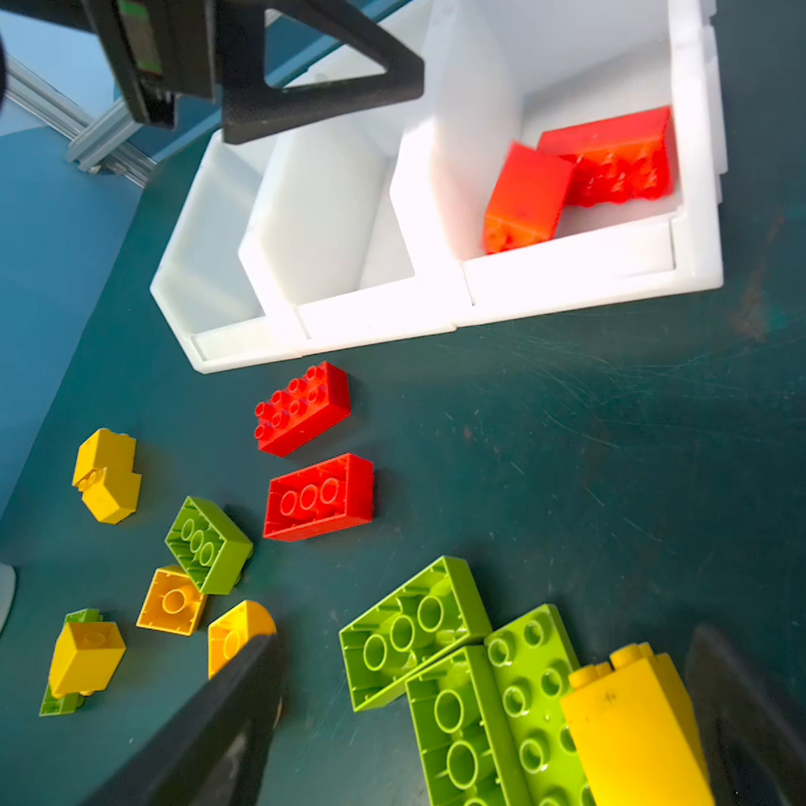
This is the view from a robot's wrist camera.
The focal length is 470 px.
Compared with the fingertips, the yellow lego near (636, 743) sits off to the side by 0.05 m to the right.
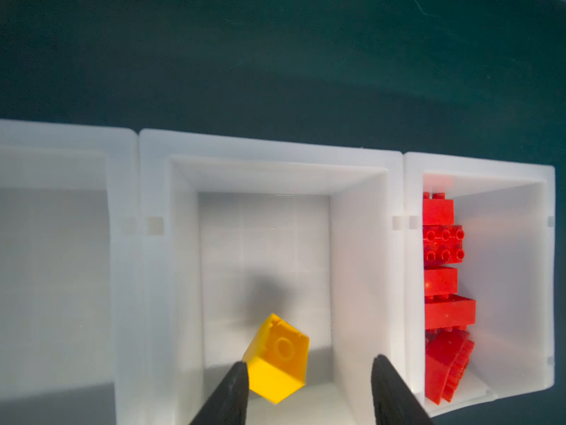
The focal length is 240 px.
Compared with the fingertips, the red bricks near (446, 291) sits off to the side by 0.12 m to the right.
